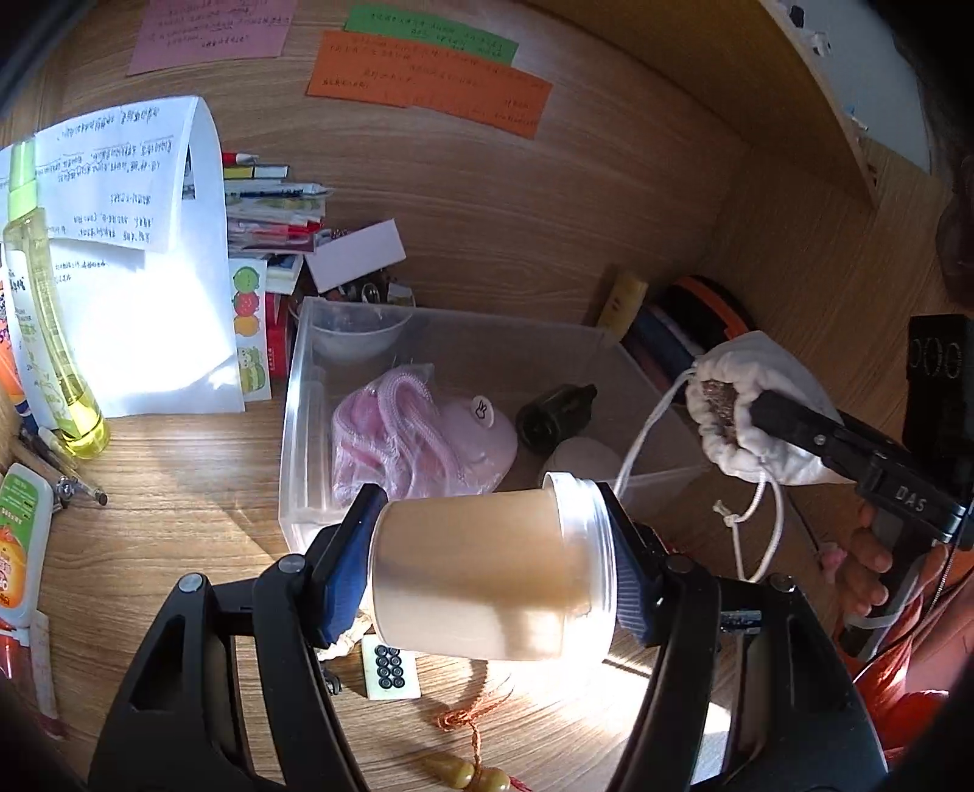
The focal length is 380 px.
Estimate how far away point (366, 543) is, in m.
0.095
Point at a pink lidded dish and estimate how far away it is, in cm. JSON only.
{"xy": [474, 427], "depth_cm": 22.8}
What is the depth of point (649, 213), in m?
0.396
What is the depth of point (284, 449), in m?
0.141
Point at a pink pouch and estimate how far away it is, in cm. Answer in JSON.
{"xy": [389, 434], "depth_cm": 20.3}
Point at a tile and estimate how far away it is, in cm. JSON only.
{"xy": [389, 668], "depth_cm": 13.4}
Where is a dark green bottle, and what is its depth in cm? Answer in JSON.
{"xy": [556, 417], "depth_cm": 26.5}
